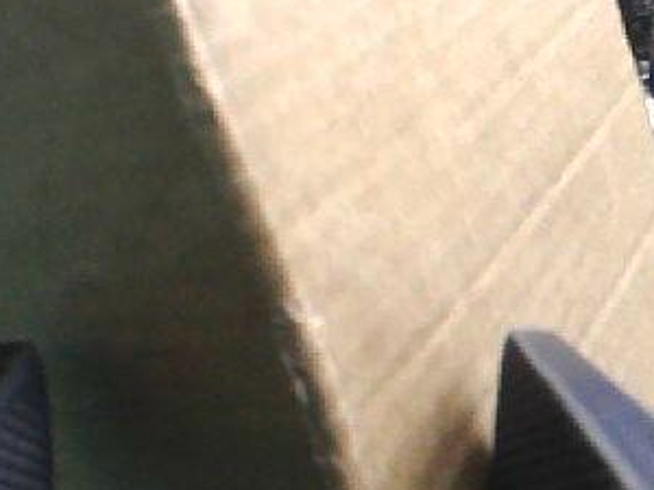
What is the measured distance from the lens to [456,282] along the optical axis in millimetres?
129

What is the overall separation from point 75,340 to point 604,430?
5.5cm

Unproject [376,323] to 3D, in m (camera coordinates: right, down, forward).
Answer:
(0.005, 0.008, 0.113)

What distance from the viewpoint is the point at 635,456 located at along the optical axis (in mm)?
93

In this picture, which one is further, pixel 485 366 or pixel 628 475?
pixel 485 366

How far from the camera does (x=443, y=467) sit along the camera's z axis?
0.12m

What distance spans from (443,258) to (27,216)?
0.05m

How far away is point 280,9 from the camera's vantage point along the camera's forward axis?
0.10 m

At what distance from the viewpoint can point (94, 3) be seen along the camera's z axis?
0.10 meters

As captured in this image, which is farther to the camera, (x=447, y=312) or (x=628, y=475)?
(x=447, y=312)

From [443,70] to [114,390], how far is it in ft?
0.18

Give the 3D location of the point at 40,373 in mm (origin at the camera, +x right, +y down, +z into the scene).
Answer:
(-29, 13, 111)

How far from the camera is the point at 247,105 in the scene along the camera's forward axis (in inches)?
3.90

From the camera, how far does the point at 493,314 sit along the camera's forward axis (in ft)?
0.45

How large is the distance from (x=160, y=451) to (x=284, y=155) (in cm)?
3.7

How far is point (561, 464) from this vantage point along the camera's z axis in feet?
0.33

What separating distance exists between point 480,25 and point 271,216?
5.8 cm

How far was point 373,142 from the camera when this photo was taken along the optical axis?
4.61 inches

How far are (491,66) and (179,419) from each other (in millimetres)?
65

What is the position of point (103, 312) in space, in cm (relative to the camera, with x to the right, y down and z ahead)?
(-2.3, 0.7, 11.3)
